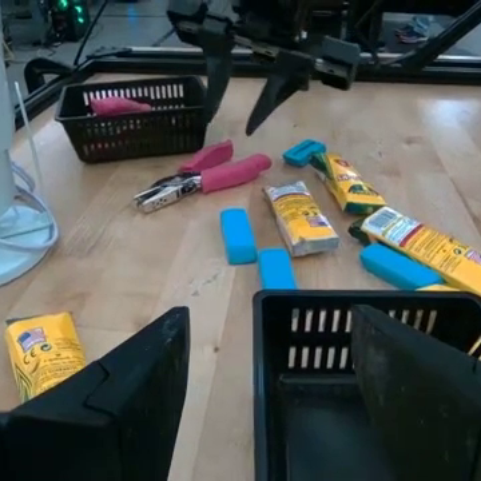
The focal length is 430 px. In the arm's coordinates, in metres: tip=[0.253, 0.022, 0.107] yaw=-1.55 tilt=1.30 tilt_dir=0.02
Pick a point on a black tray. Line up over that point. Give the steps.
Black tray: at (318, 442)
Spot straight below the gripper: (259, 463)
Gap right in the image ≈ 0.034 m
Gap up in the image ≈ 0.039 m
Image right, in the arm's axes = (cos(yaw), sin(yaw)) = (cos(-1.55), sin(-1.55)) = (0.021, -1.000)
Image up, in the arm's axes = (-sin(yaw), cos(yaw)) = (1.000, 0.021)
Move = gap right × image right + gap up × image up = 0.034 × (0.021, -1.000) + 0.039 × (1.000, 0.021) = (0.040, -0.033) m
New position = tip + move = (0.253, 0.022) + (0.040, -0.033) = (0.293, -0.011) m
Distance to move = √(0.040² + (-0.033)²) = 0.052 m
Already lined up (within 0.02 m)? 0.052 ≥ 0.02, so no
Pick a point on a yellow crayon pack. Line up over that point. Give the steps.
Yellow crayon pack: at (472, 271)
Spot straight below the gripper: (259, 463)
Gap right in the image ≈ 0.154 m
Gap up in the image ≈ 0.149 m
Image right, in the arm's axes = (cos(yaw), sin(yaw)) = (cos(-1.55), sin(-1.55)) = (0.021, -1.000)
Image up, in the arm's axes = (-sin(yaw), cos(yaw)) = (1.000, 0.021)
Move = gap right × image right + gap up × image up = 0.154 × (0.021, -1.000) + 0.149 × (1.000, 0.021) = (0.152, -0.151) m
New position = tip + move = (0.253, 0.022) + (0.152, -0.151) = (0.405, -0.129) m
Distance to move = √(0.152² + (-0.151)²) = 0.214 m
Already lined up (within 0.02 m)? 0.214 ≥ 0.02, so no
